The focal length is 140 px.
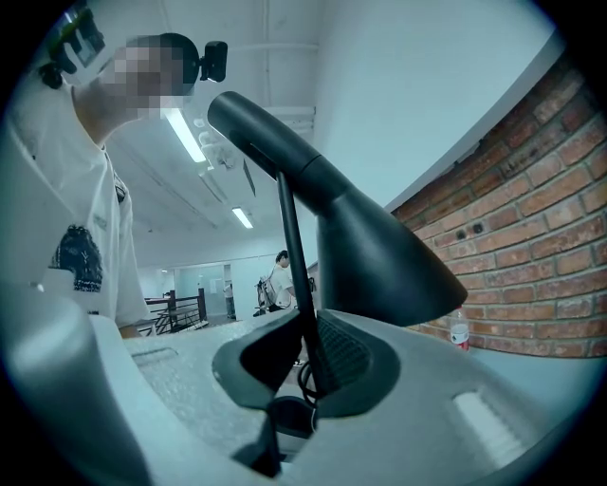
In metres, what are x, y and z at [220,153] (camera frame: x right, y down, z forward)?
(-1.156, -1.184, 1.577)

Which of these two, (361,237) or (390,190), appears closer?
(361,237)

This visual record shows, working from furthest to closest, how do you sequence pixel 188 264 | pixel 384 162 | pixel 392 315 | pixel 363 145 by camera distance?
pixel 188 264
pixel 363 145
pixel 384 162
pixel 392 315

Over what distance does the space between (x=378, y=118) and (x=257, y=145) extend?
70.4cm

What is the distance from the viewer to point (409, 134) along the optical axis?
37.5cm

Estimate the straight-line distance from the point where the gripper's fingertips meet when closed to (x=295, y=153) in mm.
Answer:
128

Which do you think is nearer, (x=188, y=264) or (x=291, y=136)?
(x=291, y=136)

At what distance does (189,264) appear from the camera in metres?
4.160

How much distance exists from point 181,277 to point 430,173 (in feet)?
22.504

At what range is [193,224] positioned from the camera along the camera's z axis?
4.488 metres

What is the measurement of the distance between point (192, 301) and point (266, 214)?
12.618 ft

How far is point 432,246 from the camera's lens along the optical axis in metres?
0.502

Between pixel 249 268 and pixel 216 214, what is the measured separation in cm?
196.9

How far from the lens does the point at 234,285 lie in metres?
4.196

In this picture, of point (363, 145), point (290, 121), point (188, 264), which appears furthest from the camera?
point (188, 264)

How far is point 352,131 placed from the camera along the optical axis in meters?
0.711

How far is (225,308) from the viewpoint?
4.556 m

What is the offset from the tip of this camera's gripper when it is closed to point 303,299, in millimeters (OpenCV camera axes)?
(5, -8, 1)

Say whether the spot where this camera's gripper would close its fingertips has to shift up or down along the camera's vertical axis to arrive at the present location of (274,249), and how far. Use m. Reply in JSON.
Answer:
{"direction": "down", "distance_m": 0.200}

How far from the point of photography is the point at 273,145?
4.27 inches

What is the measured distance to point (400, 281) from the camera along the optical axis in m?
0.096

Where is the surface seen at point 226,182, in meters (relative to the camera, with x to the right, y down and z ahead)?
(-1.262, -0.922, 1.987)

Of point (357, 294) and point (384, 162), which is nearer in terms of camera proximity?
point (357, 294)

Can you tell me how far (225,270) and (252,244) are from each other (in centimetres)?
162.7

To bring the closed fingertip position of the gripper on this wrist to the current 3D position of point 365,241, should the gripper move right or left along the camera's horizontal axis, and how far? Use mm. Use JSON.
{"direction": "right", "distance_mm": 53}

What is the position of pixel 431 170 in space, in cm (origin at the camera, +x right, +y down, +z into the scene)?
(41.1, -23.5, 35.6)

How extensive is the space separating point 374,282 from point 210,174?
7.878ft
